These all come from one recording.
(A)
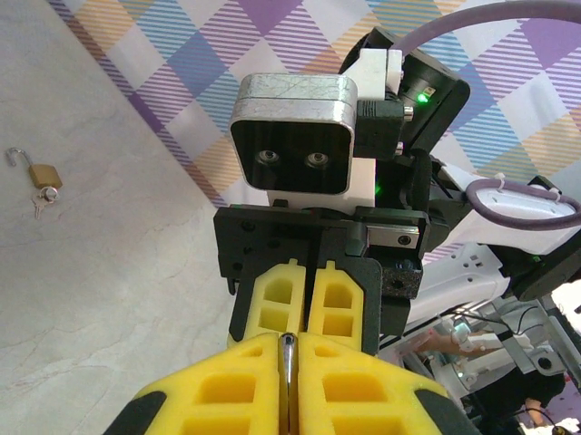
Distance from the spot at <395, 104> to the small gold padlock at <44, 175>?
37.7 centimetres
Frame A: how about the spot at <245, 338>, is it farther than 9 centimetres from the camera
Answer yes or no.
Yes
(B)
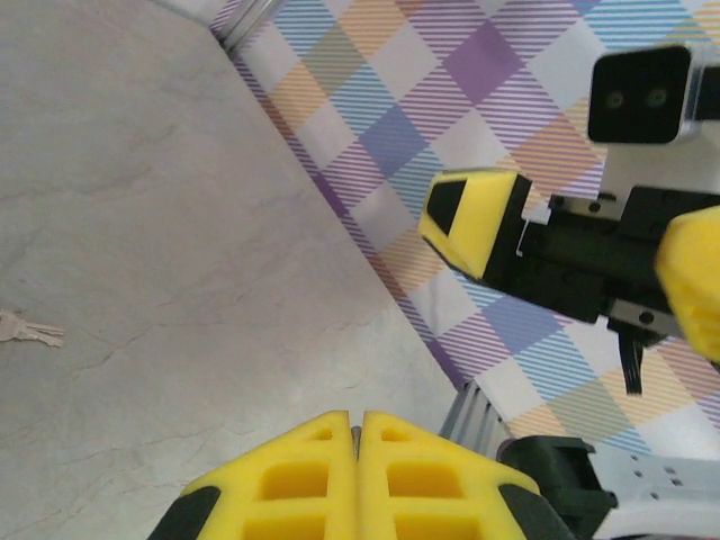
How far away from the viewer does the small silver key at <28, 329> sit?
24.7 centimetres
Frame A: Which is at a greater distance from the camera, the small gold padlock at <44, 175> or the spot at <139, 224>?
The spot at <139, 224>
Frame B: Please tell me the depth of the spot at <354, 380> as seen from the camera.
46.6 centimetres
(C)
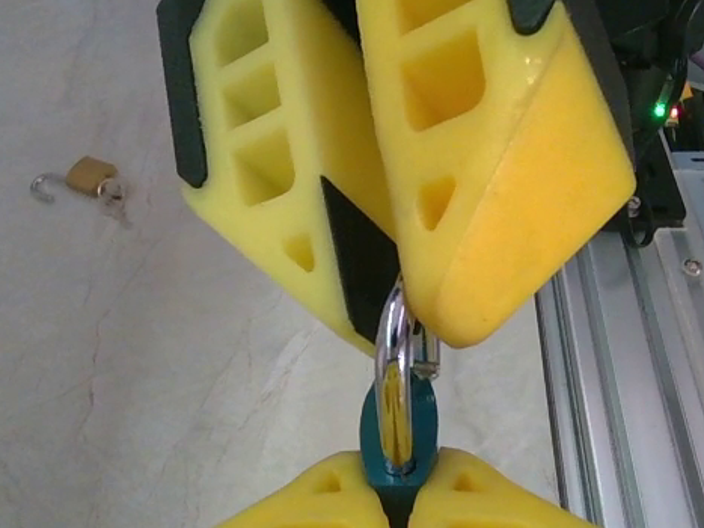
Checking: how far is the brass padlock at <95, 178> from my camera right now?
40.4 centimetres
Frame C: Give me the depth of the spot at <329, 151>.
8.1 centimetres
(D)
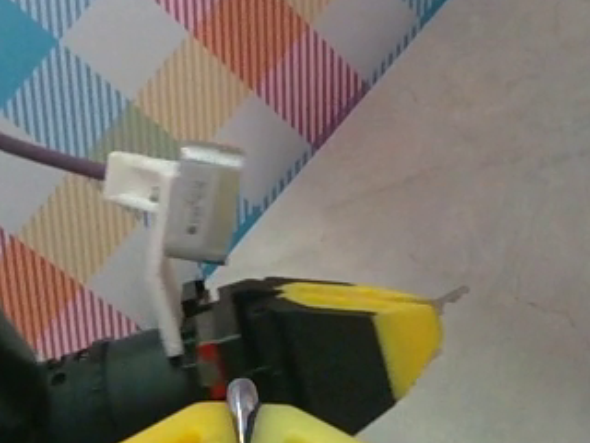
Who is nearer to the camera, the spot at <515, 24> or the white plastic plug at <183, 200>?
The white plastic plug at <183, 200>
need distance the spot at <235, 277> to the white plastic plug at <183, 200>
42.3 centimetres
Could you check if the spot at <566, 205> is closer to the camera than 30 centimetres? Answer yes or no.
No
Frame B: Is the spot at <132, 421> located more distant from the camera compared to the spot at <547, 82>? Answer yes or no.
No
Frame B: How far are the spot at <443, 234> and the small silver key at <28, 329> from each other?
23.5 centimetres
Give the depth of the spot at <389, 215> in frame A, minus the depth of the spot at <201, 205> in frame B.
-27.4 centimetres
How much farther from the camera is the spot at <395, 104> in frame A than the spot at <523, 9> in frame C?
5.8 centimetres
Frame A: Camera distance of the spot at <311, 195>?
17.0 centimetres
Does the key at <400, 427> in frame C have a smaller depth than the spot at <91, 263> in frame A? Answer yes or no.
Yes
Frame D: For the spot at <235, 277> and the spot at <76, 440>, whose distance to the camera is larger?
The spot at <235, 277>
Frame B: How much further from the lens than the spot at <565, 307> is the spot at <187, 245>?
16.9 centimetres
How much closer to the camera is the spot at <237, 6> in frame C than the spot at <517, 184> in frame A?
25.5 centimetres
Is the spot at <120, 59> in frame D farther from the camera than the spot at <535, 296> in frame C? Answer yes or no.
Yes
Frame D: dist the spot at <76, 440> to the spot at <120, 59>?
47.7 centimetres
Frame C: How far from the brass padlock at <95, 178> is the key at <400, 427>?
38.0 centimetres
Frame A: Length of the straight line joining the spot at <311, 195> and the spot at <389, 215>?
3.7 centimetres
